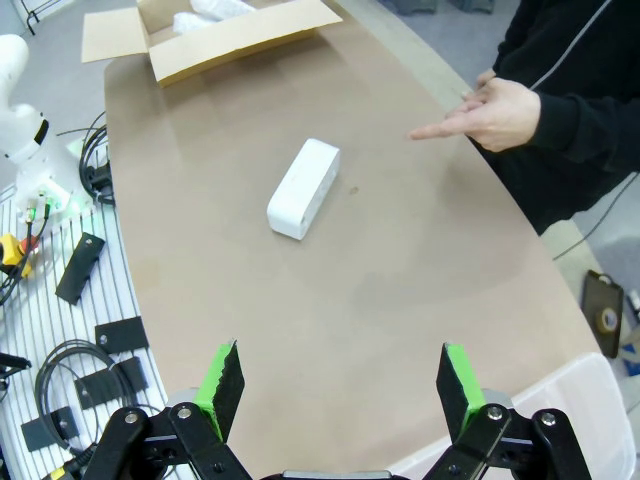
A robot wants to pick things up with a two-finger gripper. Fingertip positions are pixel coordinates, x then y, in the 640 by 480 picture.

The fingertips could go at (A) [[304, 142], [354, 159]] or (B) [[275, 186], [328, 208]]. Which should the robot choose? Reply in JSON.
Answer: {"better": "B", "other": "slips"}

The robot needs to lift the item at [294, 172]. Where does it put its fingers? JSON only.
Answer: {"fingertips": [[278, 180], [330, 207]]}

